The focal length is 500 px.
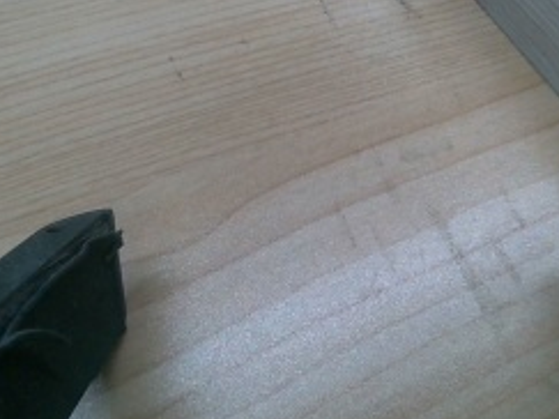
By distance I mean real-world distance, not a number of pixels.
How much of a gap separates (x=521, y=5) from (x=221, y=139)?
0.080 metres

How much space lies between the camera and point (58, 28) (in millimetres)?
137

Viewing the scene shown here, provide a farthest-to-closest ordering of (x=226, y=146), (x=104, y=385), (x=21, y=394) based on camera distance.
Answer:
(x=226, y=146) → (x=104, y=385) → (x=21, y=394)

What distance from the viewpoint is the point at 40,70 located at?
5.16 inches

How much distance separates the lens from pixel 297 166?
11.4 cm

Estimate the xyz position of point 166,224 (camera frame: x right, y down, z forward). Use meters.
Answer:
(-0.024, 0.003, 0.110)

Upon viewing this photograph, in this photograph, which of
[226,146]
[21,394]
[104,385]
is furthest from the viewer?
[226,146]

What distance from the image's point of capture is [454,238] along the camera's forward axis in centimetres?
10.4

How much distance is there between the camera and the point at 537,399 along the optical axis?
9.0 centimetres

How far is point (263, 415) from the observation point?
0.092m

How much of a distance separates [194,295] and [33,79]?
73 millimetres

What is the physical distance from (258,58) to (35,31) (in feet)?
0.204

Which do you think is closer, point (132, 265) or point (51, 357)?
point (51, 357)

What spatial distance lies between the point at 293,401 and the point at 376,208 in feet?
0.142

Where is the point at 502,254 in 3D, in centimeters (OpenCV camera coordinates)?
(4.7, 0.9, 10.2)

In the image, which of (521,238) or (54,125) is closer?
(521,238)

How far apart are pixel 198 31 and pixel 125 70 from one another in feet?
0.072

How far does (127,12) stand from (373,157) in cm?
8.0

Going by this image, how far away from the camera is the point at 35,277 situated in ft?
0.228

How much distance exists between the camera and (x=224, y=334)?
0.099 m

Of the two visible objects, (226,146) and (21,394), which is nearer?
(21,394)

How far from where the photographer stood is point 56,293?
7.1cm

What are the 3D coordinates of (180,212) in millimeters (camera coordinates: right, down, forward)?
(-22, 1, 111)
